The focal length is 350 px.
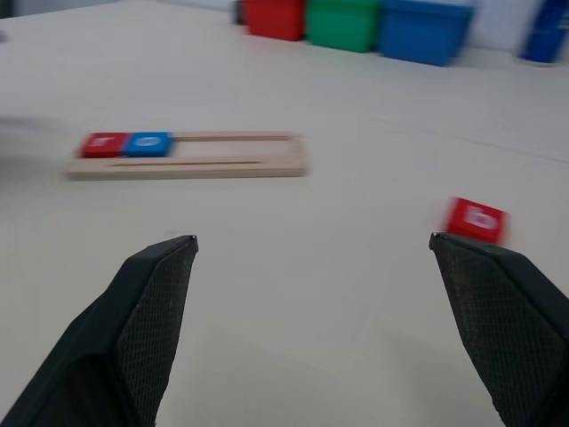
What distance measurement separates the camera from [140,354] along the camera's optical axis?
0.208 feet

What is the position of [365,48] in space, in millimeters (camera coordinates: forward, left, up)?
(545, -133, 259)

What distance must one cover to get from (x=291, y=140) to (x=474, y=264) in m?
0.231

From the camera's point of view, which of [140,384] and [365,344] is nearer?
[140,384]

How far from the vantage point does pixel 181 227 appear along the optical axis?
0.674ft

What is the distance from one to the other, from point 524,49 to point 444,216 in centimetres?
52.0

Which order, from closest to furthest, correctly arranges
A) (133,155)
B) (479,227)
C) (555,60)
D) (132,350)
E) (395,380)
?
(132,350) → (395,380) → (479,227) → (133,155) → (555,60)

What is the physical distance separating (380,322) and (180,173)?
0.550 ft

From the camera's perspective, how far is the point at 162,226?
0.673 ft

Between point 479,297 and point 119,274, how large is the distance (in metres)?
0.078

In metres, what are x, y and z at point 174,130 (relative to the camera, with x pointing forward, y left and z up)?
(0.303, 0.091, 0.073)

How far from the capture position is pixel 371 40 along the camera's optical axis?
54.4 cm

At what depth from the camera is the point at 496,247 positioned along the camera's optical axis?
0.081 meters

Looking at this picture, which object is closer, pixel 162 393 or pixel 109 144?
pixel 162 393

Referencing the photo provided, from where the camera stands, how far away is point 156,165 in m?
0.252

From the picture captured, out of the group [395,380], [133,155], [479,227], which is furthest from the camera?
[133,155]

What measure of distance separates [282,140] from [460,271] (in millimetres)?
228

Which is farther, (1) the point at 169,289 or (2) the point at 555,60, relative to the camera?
(2) the point at 555,60

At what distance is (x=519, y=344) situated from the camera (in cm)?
6.6

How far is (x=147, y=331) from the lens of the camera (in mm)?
66

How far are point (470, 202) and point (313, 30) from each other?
17.91 inches

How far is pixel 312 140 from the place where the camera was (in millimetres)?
299

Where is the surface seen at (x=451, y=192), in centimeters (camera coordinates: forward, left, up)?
(24.8, -12.1, 1.5)
